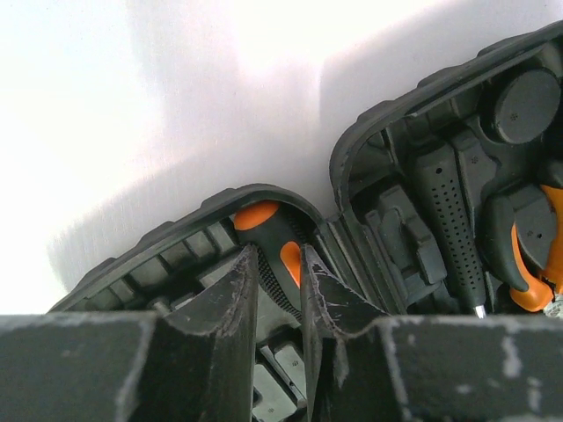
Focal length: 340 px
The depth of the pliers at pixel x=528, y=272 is 198 mm.
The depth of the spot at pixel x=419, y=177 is 165 mm.
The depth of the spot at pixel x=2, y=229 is 153 mm.
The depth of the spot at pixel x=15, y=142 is 141 mm.
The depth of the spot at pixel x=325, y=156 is 170 mm.
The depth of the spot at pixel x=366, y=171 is 169 mm.
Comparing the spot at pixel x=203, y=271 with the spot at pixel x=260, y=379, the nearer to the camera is the spot at pixel x=203, y=271.
